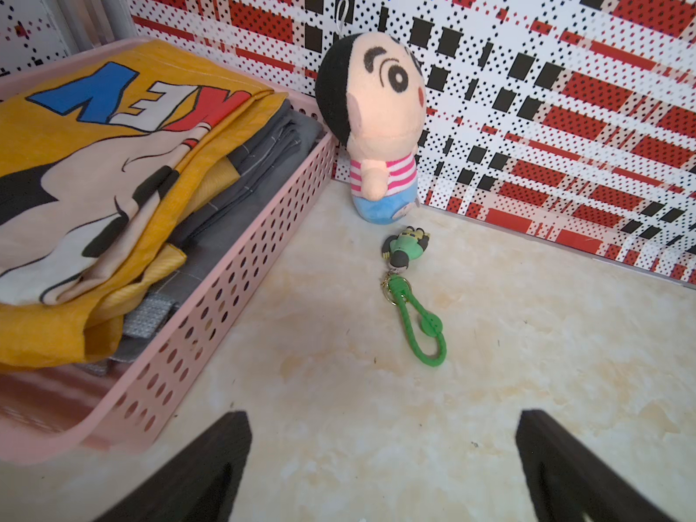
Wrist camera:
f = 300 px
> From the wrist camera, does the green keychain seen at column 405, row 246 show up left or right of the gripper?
right
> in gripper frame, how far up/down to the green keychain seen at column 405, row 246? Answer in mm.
down by 46
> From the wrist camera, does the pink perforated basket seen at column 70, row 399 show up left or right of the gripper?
left
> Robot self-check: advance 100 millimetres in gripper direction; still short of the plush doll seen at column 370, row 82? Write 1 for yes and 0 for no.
1
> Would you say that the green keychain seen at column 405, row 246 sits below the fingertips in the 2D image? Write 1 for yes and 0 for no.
0
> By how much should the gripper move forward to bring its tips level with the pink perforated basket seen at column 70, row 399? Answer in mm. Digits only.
71
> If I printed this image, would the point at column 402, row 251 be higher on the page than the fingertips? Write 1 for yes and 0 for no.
1
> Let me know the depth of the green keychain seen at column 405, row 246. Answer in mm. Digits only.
321
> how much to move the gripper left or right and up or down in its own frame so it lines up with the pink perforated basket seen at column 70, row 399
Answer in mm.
left by 205, then down by 76
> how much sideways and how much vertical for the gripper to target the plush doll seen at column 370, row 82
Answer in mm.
left by 10, then up by 100
